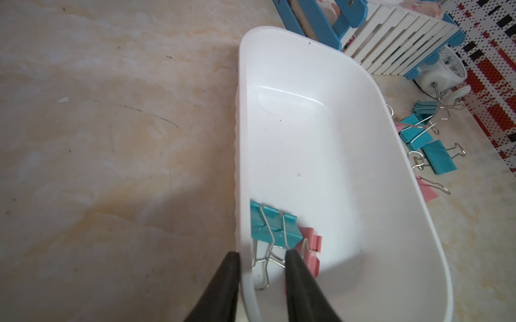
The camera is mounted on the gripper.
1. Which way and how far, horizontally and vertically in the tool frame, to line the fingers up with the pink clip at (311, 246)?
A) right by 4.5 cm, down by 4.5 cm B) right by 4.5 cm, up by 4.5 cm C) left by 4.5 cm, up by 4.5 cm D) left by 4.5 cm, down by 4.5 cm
A) right by 4.5 cm, down by 4.5 cm
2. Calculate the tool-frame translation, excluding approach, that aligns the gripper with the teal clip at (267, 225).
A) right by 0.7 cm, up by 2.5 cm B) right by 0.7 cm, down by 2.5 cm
B) right by 0.7 cm, down by 2.5 cm
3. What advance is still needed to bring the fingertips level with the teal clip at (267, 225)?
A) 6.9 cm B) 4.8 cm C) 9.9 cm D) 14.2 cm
B) 4.8 cm
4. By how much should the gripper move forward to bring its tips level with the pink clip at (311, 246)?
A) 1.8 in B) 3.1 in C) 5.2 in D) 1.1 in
A) 1.8 in
